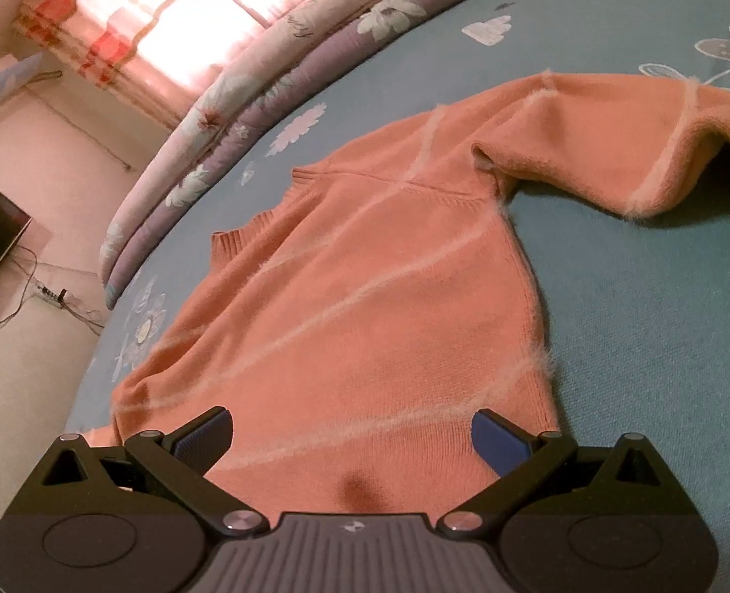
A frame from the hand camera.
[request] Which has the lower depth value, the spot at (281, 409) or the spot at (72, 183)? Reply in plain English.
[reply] In this photo, of the spot at (281, 409) and the spot at (72, 183), the one closer to the camera is the spot at (281, 409).
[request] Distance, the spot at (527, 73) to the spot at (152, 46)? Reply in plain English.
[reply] Between the spot at (527, 73) and the spot at (152, 46), the distance is 252.1cm.
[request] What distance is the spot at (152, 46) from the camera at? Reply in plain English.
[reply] From where the picture was taken, the spot at (152, 46) is about 173.2cm away.
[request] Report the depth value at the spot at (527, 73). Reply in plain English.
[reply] Seen from the camera, the spot at (527, 73) lies at a depth of 27.4cm.
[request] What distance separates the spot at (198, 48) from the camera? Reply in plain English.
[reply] From the look of it, the spot at (198, 48) is 180.3cm from the camera.
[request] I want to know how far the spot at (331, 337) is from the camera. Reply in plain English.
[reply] The distance between the lens and the spot at (331, 337) is 23.5cm.
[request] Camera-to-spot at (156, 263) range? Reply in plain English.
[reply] From where the picture was taken, the spot at (156, 263) is about 89.4cm away.
